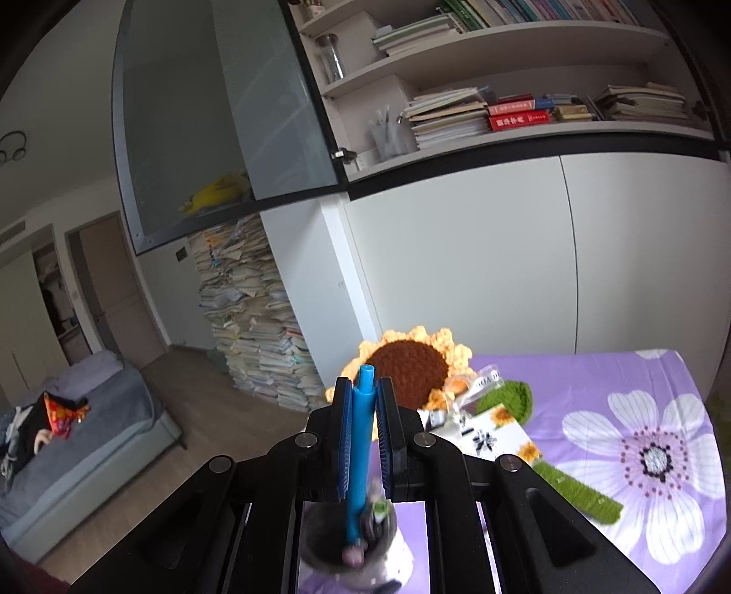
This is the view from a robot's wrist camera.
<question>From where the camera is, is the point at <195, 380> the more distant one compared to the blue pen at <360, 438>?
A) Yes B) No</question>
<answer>A</answer>
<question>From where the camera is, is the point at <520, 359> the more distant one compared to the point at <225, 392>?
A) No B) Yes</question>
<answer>A</answer>
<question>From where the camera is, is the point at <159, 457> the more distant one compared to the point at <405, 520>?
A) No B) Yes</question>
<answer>B</answer>
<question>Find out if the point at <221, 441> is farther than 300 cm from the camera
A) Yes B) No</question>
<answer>B</answer>
